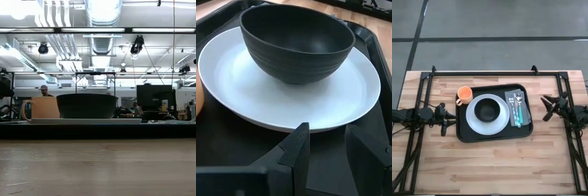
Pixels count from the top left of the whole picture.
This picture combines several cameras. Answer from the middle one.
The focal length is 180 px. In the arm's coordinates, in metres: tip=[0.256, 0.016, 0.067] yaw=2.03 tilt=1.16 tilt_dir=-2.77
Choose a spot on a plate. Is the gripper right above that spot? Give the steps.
Plate: pixel (354, 92)
Going straight down, the gripper lands at: (306, 181)
Error right in the picture ≈ 0.064 m
Error up in the picture ≈ 0.123 m
Picture right, in the arm's axes = (cos(yaw), sin(yaw)) = (cos(2.03), sin(2.03)) = (-0.443, 0.896)
Picture up, in the arm's axes = (-sin(yaw), cos(yaw)) = (-0.896, -0.443)
Move = error right × picture right + error up × picture up = 0.064 × (-0.443, 0.896) + 0.123 × (-0.896, -0.443) = (-0.139, 0.003) m
New position = tip + move = (0.256, 0.016) + (-0.139, 0.003) = (0.117, 0.019) m
Distance to move = √((-0.139)² + 0.003²) = 0.139 m
Lined up (within 0.02 m)? 0.139 ≥ 0.02, so no
